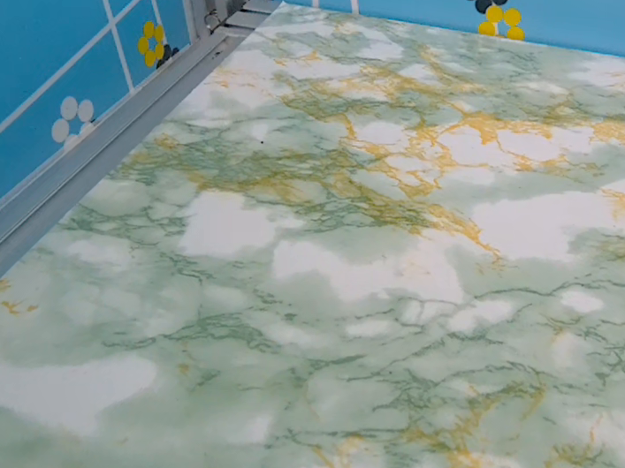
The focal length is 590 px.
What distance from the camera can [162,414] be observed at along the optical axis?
22.7 centimetres

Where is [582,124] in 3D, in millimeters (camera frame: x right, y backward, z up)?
(165, -333, 63)

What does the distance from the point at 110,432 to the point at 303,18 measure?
0.310 metres

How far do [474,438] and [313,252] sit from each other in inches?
4.15

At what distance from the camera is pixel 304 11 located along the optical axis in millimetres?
454

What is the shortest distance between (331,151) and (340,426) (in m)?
0.152

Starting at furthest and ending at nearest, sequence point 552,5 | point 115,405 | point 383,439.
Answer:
point 552,5 → point 115,405 → point 383,439

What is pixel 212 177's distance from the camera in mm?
316

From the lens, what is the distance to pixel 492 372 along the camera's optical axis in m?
0.222

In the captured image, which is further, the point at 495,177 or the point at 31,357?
the point at 495,177

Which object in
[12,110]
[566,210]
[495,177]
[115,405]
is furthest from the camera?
[12,110]

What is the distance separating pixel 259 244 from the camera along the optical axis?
280mm

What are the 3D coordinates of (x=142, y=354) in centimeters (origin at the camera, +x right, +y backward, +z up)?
(-5.7, -24.5, -3.9)

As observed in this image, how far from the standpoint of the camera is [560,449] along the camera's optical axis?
19.8cm

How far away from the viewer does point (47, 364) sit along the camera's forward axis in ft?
0.810

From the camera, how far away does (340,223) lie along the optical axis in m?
0.286

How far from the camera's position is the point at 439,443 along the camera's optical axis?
0.674 feet

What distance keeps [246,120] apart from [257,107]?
1.4 cm

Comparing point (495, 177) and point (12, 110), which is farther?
point (12, 110)

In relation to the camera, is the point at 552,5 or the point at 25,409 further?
the point at 552,5

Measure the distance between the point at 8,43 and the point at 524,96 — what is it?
0.291 metres

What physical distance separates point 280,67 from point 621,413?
0.929 feet

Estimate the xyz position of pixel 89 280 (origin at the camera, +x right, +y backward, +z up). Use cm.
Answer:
(-8.5, -27.4, -1.5)
